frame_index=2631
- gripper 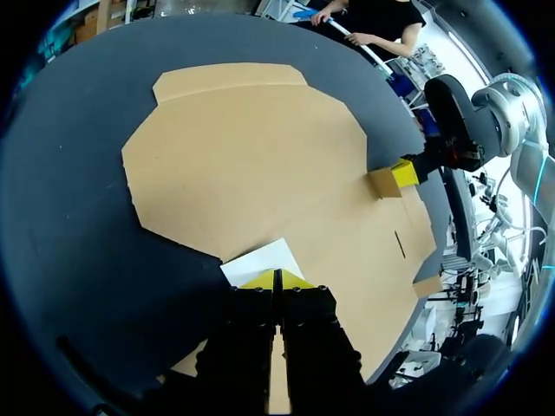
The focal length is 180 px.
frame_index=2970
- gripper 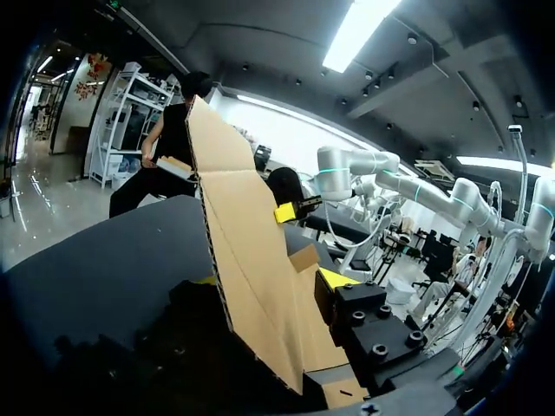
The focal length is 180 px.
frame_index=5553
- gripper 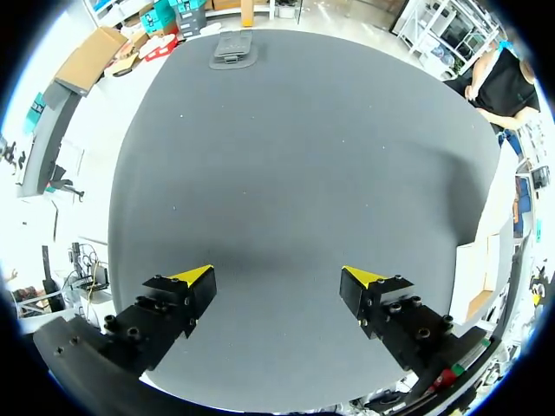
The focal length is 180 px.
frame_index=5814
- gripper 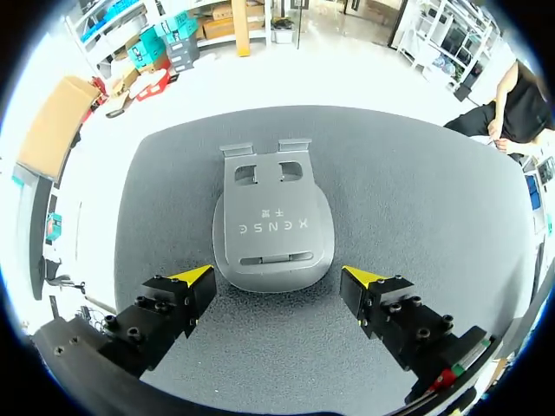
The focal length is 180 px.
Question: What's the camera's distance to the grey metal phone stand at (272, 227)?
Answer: 10.4 centimetres.

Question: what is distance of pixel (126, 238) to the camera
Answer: It's 11.9 centimetres away.

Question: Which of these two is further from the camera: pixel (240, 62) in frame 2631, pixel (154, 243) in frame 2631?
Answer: It would be pixel (240, 62) in frame 2631.

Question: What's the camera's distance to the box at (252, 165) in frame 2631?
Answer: The depth is 13.5 centimetres.

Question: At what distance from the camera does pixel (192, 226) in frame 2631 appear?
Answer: Maybe 10.4 centimetres.

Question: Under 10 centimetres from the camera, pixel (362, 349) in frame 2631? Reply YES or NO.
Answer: NO

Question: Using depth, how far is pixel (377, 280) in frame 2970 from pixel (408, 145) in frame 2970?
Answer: 428.1 centimetres or so.

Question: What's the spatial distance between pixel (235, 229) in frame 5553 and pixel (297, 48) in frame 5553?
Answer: Estimated: 31.9 centimetres.

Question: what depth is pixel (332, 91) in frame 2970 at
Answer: About 364.9 centimetres.

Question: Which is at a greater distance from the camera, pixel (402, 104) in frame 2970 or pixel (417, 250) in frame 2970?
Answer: pixel (417, 250) in frame 2970

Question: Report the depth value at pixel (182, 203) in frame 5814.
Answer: Roughly 13.0 centimetres from the viewpoint.

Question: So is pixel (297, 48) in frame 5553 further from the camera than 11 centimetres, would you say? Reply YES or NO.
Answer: YES

